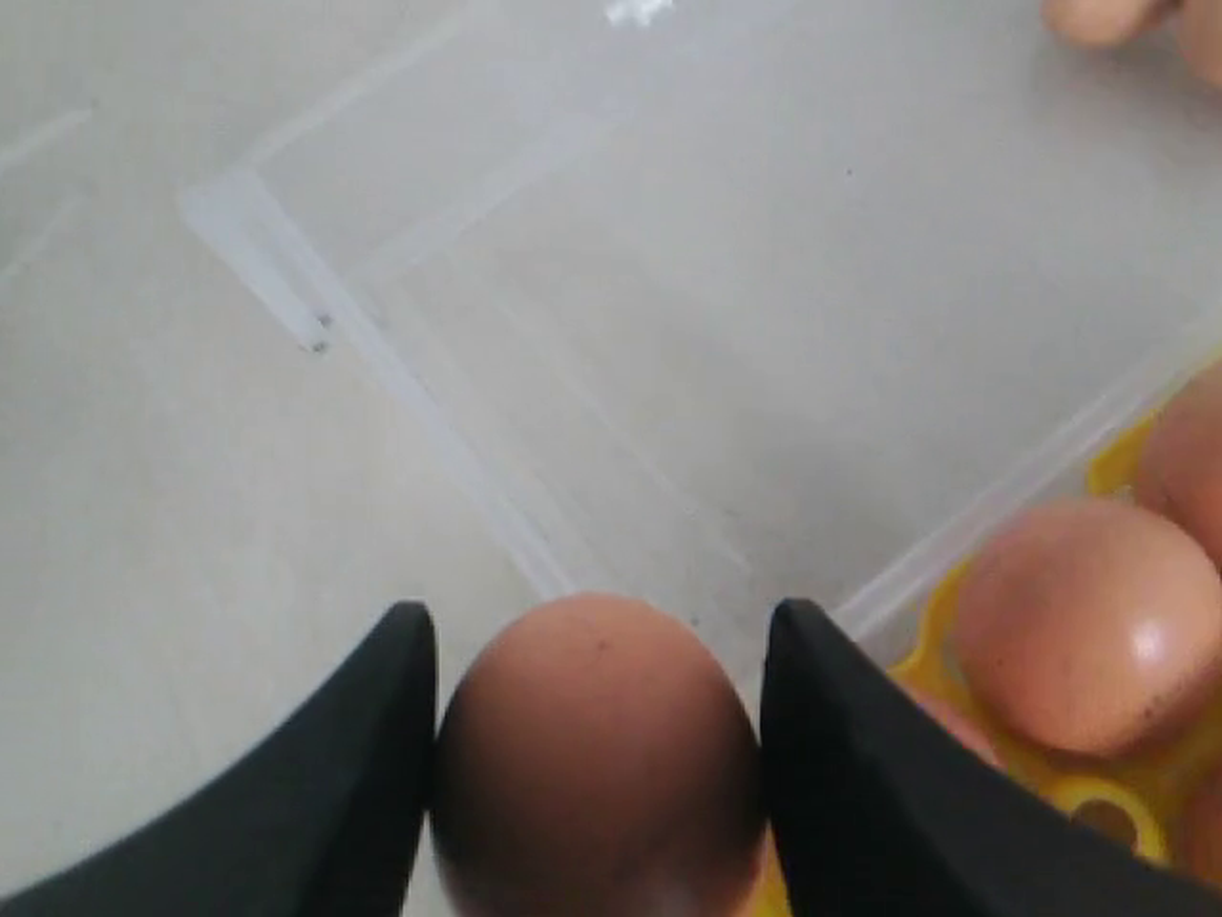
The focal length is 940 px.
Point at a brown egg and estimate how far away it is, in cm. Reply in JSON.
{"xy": [596, 793], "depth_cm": 9.7}
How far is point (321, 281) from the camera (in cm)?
36.9
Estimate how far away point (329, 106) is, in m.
0.439
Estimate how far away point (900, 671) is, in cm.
16.9
